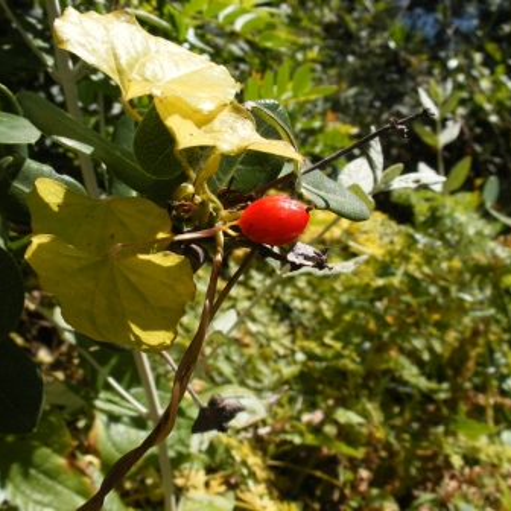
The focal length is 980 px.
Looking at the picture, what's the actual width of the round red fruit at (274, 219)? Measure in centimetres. 1.1 centimetres
